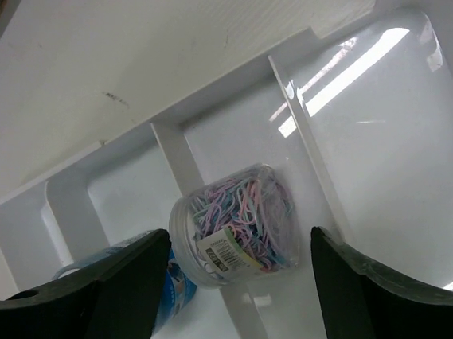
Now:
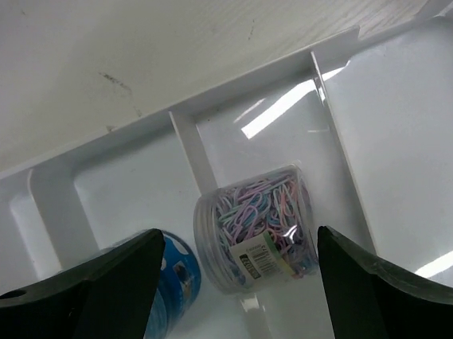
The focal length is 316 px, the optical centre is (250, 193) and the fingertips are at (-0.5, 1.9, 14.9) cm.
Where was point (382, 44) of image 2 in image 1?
[350, 38]
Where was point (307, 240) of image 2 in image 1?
[269, 235]
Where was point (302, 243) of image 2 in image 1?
[263, 237]
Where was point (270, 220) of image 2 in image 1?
[235, 217]
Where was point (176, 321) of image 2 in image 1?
[168, 314]
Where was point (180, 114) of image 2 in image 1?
[164, 124]
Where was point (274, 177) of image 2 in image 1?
[239, 176]
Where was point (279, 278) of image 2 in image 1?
[246, 271]
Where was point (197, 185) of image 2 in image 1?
[179, 188]
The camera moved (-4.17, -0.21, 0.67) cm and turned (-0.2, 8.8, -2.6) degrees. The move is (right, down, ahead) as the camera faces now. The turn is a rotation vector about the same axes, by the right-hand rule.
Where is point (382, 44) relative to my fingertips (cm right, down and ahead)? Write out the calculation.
Same point in image 1: (350, 38)
Lens distortion: small
Corrected for the turn = (350, 38) rotated by (0.2, -8.8, 2.6) degrees = (305, 46)
Shift in x = 305 - 382 = -77 px
Pixels from centre = 305 - 250 = 55 px
Depth = (focal length × move right - pixels from centre × move ahead) / shift = (316 × (-4.17) - 55 × 0.67) / (-77) = (-1317.72 - 36.85) / (-77) = -1354.57 / (-77) = 17.6 cm
Right of the camera = (x - centre x) × depth / focal length = (382 - 250) × 17.6 / 316 = 7.4 cm
Down from the camera = (y - centre y) × depth / focal length = (44 - 193) × 17.6 / 316 = -8.3 cm
Offset = (right, down, depth) - fingertips = (7.4, -8.3, 17.6) - (-0.5, 1.9, 14.9) = (7.9, -10.2, 2.7) cm
If I closed now, would that point be between the fingertips? no
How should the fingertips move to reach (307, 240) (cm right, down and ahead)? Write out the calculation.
Same point in image 1: (269, 235)
Lens distortion: small
Corrected for the turn = (269, 235) rotated by (0.2, -8.8, 2.6) degrees = (218, 234)
Shift in x = 218 - 307 = -89 px
Pixels from centre = 218 - 250 = -32 px
Depth = (focal length × move right - pixels from centre × move ahead) / shift = (316 × (-4.17) - (-32) × 0.67) / (-89) = (-1317.72 - (-21.44)) / (-89) = -1296.28 / (-89) = 14.6 cm
Right of the camera = (x - centre x) × depth / focal length = (307 - 250) × 14.6 / 316 = 2.6 cm
Down from the camera = (y - centre y) × depth / focal length = (240 - 193) × 14.6 / 316 = 2.2 cm
Offset = (right, down, depth) - fingertips = (2.6, 2.2, 14.6) - (-0.5, 1.9, 14.9) = (3.1, 0.3, -0.3) cm
If I closed now, would that point be between the fingertips? maybe
